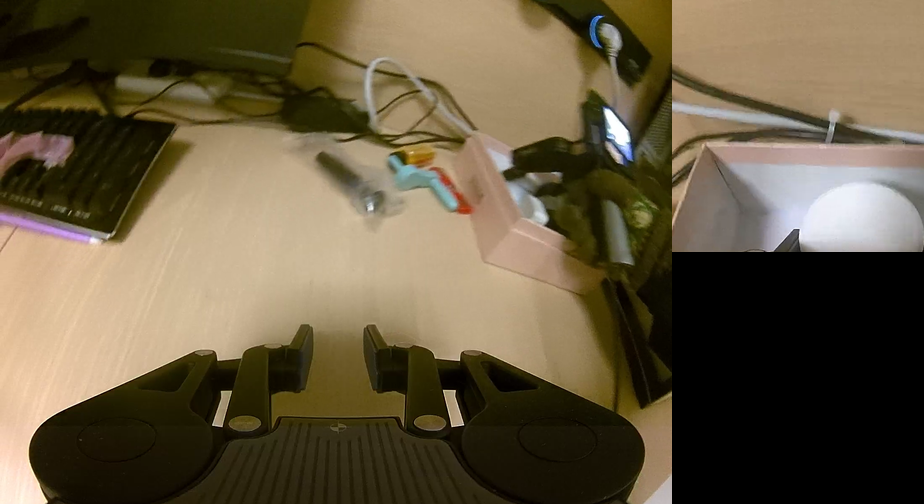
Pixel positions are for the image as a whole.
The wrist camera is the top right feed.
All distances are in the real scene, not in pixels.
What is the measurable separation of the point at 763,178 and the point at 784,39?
79 mm

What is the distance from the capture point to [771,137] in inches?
9.22

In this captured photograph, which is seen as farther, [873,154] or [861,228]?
[873,154]

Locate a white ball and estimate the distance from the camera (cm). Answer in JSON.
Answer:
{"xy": [861, 237], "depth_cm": 11.9}

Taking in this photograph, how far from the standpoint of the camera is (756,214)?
0.667 ft

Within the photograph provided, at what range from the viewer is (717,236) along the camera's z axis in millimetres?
173

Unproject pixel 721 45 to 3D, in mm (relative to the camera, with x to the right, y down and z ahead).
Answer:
(-48, -49, 197)

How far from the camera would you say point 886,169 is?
0.161m

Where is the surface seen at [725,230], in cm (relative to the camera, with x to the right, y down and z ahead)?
(-4.3, 5.8, 18.2)

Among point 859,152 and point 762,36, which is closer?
point 859,152

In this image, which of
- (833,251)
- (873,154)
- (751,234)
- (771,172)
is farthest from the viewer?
(751,234)

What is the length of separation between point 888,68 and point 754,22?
8.2cm

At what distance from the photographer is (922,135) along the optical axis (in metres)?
0.209

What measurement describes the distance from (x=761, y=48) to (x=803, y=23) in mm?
30

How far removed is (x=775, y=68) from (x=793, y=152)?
0.062 m

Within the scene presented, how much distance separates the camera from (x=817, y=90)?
209 millimetres

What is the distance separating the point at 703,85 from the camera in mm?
210

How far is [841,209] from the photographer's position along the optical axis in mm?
130
